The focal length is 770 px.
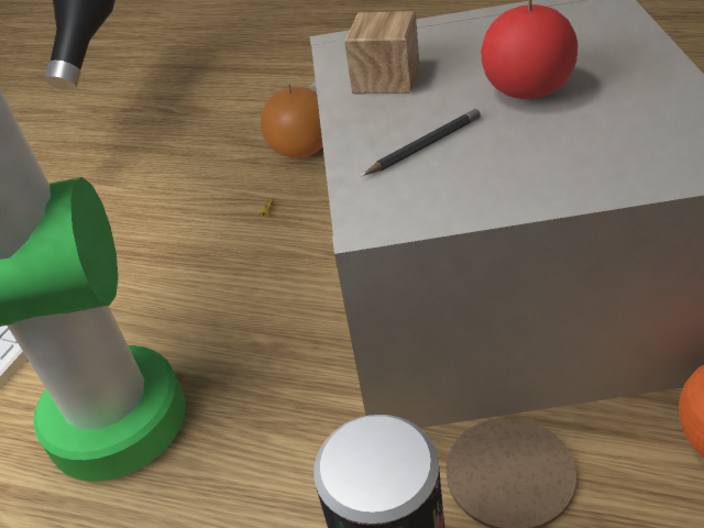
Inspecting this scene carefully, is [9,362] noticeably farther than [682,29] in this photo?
No

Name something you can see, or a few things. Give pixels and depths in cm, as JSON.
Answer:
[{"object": "cube", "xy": [383, 52], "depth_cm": 54.9}, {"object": "pencil", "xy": [424, 142], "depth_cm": 50.8}, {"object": "coaster", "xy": [510, 474], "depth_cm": 51.9}]

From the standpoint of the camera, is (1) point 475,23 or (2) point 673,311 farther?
(1) point 475,23

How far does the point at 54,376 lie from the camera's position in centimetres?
51.6

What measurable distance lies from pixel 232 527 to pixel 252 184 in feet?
1.308

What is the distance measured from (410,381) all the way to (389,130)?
17.3 cm

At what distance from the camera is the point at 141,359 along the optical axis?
600mm

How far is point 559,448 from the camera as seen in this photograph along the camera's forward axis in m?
0.529

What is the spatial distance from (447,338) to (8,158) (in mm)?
282

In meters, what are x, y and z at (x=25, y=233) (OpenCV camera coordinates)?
(-0.187, -0.017, 0.441)

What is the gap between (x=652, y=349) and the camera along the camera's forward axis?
1.725ft

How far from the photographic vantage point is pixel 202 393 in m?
0.612

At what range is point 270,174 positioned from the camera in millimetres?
829

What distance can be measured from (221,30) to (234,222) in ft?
1.522

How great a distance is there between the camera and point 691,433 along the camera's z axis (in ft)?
1.604

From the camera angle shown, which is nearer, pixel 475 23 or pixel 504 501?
pixel 504 501

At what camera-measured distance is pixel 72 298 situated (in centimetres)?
46.2

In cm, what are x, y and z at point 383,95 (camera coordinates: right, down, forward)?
(2.3, -12.5, 57.2)
